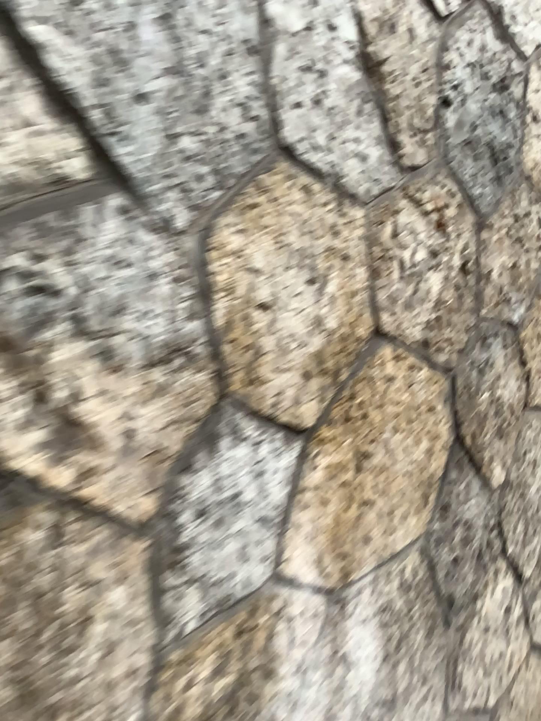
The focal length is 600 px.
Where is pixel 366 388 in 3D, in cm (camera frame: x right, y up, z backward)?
(18, -7, -112)

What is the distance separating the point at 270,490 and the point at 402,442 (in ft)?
1.24

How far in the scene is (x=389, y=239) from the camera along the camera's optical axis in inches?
44.7

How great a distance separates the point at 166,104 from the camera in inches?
31.1

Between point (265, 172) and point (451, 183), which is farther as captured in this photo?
point (451, 183)

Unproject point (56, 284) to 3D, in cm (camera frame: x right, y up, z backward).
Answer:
(-25, 8, -70)

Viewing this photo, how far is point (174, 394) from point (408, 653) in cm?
86

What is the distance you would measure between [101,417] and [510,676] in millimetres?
1507

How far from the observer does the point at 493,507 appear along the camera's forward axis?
150cm

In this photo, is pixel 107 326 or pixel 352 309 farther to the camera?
pixel 352 309

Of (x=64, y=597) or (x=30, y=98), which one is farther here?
(x=64, y=597)

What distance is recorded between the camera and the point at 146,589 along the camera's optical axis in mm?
813

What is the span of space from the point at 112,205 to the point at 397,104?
64cm

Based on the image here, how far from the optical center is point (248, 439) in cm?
91

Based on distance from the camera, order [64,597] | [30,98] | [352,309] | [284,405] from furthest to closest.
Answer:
[352,309]
[284,405]
[64,597]
[30,98]

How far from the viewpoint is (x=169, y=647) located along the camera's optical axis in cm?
85

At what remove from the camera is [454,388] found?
4.38 ft

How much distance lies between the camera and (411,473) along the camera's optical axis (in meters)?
1.25

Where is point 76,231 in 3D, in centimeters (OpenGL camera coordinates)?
(-23, 15, -71)

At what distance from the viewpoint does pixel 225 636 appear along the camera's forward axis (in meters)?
0.92

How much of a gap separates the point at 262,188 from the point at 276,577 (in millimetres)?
630

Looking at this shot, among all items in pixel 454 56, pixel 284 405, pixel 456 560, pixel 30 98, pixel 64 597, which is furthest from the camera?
pixel 456 560

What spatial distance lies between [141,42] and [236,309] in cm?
37
